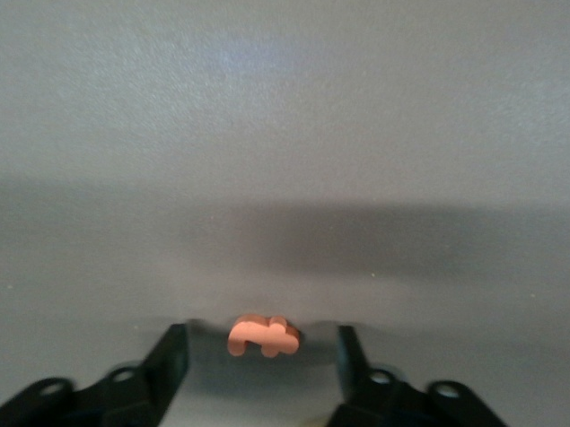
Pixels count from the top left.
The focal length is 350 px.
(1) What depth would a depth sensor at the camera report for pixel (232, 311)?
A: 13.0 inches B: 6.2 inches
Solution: B: 6.2 inches
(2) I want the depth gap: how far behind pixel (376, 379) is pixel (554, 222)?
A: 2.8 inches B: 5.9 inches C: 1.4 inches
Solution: C: 1.4 inches
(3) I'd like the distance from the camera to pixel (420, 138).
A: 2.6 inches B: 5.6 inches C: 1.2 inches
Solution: B: 5.6 inches
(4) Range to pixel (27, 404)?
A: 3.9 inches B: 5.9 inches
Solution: A: 3.9 inches
